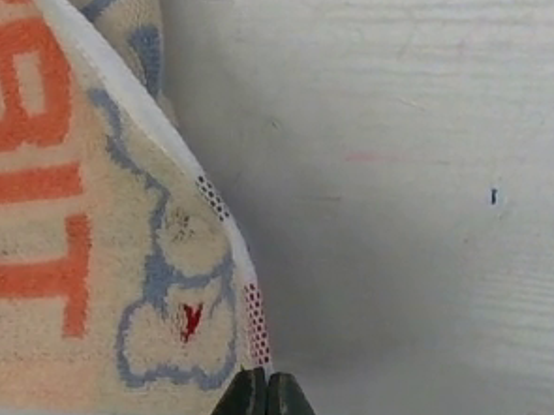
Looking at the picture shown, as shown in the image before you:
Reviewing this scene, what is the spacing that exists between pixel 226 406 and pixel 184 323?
0.088 metres

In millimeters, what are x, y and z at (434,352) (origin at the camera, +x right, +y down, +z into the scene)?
(44, 40, 201)

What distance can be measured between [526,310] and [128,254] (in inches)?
4.33

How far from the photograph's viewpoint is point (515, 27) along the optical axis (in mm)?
191

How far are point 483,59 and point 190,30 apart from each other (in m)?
0.078

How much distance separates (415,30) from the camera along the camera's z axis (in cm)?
19.6

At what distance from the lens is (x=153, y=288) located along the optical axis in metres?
0.206

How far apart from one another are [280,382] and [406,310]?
7.8 cm

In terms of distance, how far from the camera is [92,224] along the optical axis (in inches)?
8.25

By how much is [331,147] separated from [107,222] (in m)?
0.065

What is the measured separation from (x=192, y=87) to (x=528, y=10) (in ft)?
0.293

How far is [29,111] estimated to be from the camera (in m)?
0.209

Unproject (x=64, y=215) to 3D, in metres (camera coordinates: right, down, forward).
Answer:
(-0.061, 0.002, 0.212)

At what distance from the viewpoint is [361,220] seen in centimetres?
20.3

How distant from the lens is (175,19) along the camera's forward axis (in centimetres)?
20.9

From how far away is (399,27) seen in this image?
0.197 metres

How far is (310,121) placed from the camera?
0.203 m

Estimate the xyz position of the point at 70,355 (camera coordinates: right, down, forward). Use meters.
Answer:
(-0.062, 0.044, 0.216)
